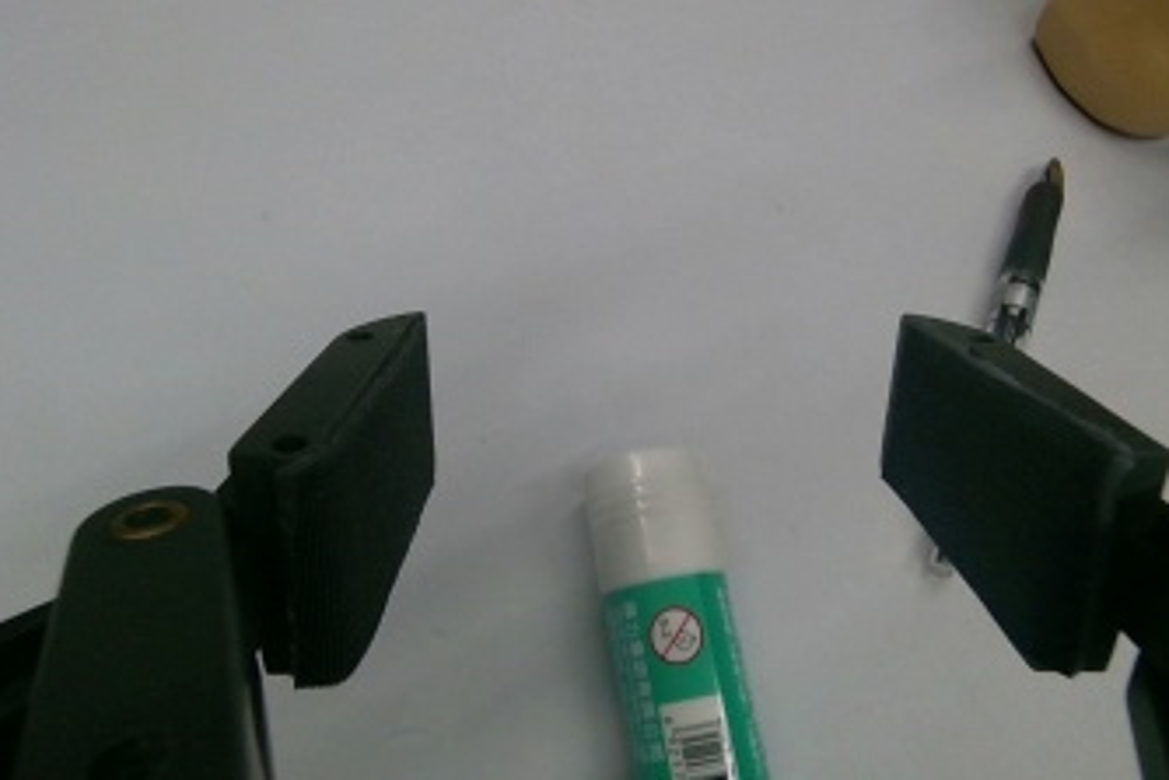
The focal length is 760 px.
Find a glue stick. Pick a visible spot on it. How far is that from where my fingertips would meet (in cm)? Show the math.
Where the fingertips would meet: pixel (681, 404), depth ≈ 11.2 cm
Glue stick: pixel (656, 543), depth ≈ 14.6 cm
Ahead = object depth - fingertip depth = 14.6 - 11.2 = 3.4 cm
Right of the fingertips ≈ -0.2 cm
Down from the fingertips ≈ 2.9 cm
Total distance = sqrt(ahead^2 + right^2 + down^2) = sqrt(3.4^2 + (-0.2)^2 + 2.9^2) = 4.5 cm
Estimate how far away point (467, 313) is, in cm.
18.3
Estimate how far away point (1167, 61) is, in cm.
23.8
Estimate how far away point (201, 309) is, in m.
0.169
